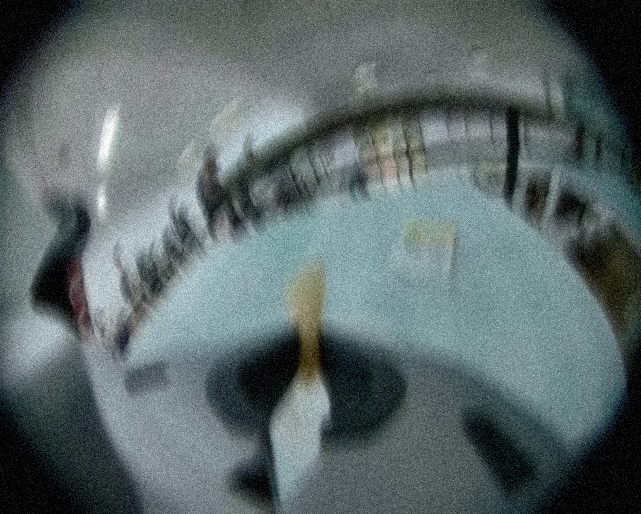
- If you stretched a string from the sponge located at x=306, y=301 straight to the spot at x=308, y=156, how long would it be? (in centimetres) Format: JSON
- {"estimate_cm": 339.8}
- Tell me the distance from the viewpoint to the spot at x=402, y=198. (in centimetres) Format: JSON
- {"estimate_cm": 33.6}
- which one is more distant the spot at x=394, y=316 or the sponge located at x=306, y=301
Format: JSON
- {"estimate": "spot at x=394, y=316"}
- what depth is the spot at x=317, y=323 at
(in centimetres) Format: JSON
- {"estimate_cm": 9.1}
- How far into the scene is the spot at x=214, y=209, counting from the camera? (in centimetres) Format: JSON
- {"estimate_cm": 200.8}
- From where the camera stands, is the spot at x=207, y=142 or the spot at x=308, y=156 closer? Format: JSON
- {"estimate": "spot at x=308, y=156"}
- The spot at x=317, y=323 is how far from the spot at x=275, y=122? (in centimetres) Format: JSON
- {"estimate_cm": 550.9}
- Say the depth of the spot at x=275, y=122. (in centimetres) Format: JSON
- {"estimate_cm": 366.8}
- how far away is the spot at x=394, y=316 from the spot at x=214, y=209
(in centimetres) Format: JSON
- {"estimate_cm": 256.0}
